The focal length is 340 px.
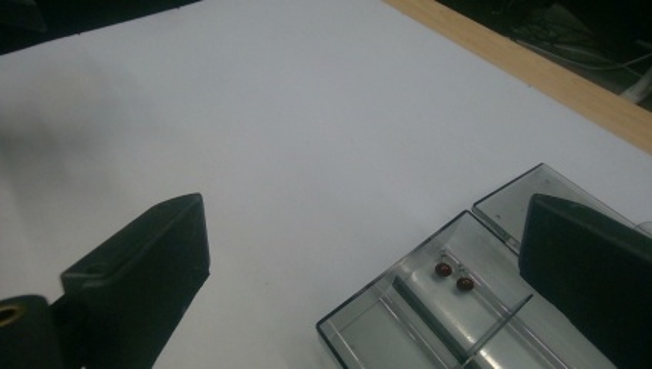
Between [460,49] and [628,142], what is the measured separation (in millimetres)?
199

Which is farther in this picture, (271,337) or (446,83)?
(446,83)

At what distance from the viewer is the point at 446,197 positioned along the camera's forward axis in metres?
0.28

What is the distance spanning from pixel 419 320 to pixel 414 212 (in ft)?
0.28

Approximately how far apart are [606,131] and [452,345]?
273 millimetres

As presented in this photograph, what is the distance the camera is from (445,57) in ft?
1.31

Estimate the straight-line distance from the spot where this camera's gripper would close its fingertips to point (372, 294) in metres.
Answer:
0.12

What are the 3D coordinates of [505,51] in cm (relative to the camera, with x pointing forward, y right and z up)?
(41.0, 22.2, 16.4)

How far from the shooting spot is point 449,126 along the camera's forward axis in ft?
1.08

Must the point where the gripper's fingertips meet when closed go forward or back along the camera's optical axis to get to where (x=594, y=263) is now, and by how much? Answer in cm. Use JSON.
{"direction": "back", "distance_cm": 4.5}

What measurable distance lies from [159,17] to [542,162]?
19.94 inches

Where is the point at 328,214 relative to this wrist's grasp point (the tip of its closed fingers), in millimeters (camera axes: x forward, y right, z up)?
(157, -7, -18)

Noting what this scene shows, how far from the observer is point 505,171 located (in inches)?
11.61

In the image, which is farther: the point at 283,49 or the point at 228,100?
the point at 283,49

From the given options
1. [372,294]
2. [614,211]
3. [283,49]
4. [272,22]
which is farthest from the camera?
[272,22]

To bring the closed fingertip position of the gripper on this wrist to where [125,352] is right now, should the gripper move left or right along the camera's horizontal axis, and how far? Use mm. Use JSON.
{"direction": "left", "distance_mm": 44}

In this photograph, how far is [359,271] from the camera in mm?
240

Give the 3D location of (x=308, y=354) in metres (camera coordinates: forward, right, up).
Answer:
(0.207, -0.011, -0.106)

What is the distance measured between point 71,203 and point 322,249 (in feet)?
0.70

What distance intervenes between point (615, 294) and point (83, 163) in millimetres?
367

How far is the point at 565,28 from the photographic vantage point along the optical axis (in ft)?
5.36

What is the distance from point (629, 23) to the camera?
4.676 feet

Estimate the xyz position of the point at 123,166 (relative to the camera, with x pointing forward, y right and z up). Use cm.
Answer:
(30.0, -18.2, 1.6)

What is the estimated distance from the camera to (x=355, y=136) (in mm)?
323

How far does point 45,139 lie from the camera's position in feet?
1.05

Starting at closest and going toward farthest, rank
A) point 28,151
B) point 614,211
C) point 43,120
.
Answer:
point 614,211
point 28,151
point 43,120

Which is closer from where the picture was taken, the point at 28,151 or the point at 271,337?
the point at 271,337
